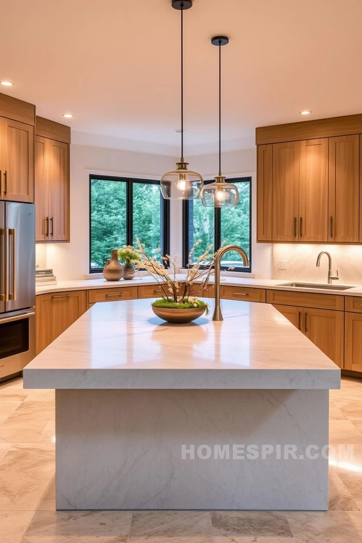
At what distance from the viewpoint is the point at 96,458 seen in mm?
2297

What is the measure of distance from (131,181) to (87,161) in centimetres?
69

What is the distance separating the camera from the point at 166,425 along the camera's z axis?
2.31m

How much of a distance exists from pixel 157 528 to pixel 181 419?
0.49 metres

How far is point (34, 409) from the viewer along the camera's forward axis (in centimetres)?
381

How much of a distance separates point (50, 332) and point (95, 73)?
8.16ft

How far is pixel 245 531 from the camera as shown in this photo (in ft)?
7.04

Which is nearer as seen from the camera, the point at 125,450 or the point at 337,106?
the point at 125,450

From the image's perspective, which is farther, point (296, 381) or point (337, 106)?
point (337, 106)

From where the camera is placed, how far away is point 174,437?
2311 mm

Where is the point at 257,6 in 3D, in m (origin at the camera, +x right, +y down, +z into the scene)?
(0.41, -1.43, 2.59)

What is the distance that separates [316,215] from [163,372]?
3.56 meters

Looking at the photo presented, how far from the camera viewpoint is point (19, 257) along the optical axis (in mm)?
4289

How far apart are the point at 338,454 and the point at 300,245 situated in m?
2.83

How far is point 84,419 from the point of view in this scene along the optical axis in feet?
7.51

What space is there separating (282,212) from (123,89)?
2.19m

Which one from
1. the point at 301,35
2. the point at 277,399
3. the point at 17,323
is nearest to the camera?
the point at 277,399

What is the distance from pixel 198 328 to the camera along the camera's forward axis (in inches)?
105

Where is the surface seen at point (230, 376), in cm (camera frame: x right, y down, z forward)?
(19, 41, 188)

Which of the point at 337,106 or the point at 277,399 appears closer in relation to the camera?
the point at 277,399

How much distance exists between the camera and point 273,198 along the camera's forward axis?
525cm

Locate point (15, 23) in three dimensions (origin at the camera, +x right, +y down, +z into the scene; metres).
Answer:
(-0.96, -1.44, 2.79)

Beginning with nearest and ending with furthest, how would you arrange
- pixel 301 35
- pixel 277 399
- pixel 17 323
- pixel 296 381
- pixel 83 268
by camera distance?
1. pixel 296 381
2. pixel 277 399
3. pixel 301 35
4. pixel 17 323
5. pixel 83 268
